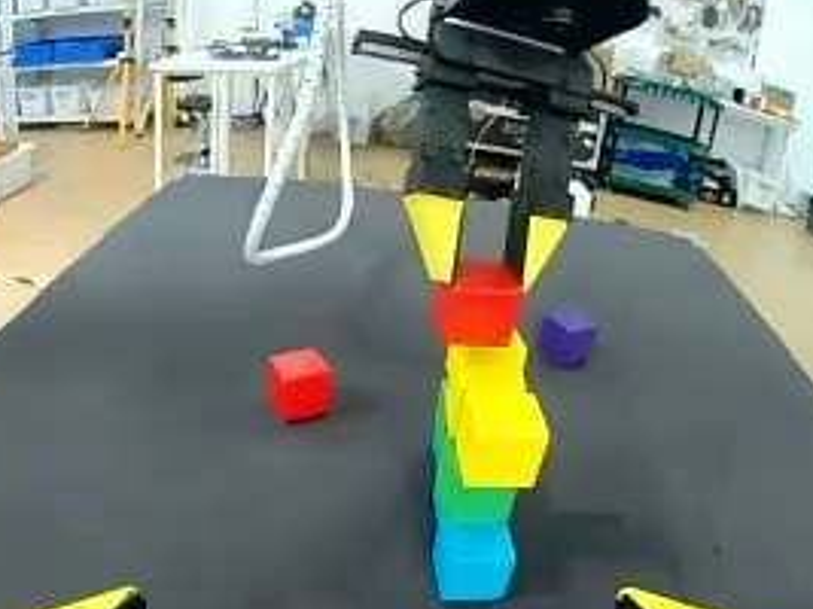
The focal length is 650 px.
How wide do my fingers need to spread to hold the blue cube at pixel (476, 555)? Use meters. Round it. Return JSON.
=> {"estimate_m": 0.04}
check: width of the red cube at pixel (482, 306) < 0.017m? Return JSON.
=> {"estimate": false}
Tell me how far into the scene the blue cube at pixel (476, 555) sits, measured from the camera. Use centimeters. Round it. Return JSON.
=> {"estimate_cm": 27}
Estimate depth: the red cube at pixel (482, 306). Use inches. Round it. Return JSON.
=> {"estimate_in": 11}
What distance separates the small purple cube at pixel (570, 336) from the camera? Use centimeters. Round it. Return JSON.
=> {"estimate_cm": 46}
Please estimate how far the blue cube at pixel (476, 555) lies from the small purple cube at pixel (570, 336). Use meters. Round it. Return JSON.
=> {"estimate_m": 0.23}
